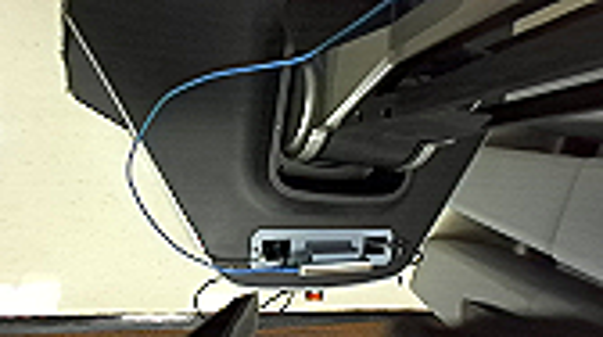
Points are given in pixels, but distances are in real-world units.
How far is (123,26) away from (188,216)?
214 millimetres

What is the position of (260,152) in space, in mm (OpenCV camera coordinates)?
(-49, -19, 385)

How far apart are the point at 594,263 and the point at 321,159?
0.608 meters

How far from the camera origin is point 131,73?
34.3 centimetres

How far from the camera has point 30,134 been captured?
0.593 m

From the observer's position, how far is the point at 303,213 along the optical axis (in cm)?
41.5

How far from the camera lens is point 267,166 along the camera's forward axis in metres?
0.384

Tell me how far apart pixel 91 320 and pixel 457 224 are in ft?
3.278

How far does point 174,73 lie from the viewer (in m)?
0.356

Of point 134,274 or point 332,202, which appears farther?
point 134,274

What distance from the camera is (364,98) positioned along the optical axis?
305mm

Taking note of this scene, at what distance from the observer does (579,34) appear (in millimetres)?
145

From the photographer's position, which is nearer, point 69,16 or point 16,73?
point 69,16

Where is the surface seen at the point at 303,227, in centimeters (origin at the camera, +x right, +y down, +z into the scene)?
(0.3, 7.8, 43.0)

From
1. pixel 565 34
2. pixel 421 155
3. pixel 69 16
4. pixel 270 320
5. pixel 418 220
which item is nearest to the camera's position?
pixel 565 34

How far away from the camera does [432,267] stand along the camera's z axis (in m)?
0.937

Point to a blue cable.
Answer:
(177, 91)

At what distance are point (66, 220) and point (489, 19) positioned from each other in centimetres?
75.6
